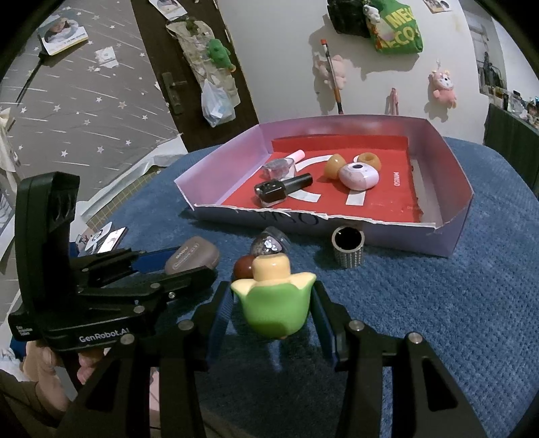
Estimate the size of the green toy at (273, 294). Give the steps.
Physical size ≈ 3.9 cm
Opposite edges: (249, 278), (306, 317)
Size in pixels = √((306 - 249)² + (317 - 278)²) = 69 px
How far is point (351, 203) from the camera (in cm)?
22.2
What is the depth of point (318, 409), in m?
0.092
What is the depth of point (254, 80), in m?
1.271
